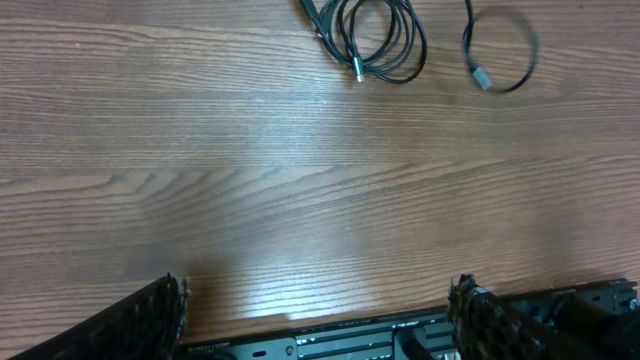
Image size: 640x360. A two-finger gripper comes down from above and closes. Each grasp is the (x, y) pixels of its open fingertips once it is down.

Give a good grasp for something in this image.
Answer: [[335, 63], [374, 56]]

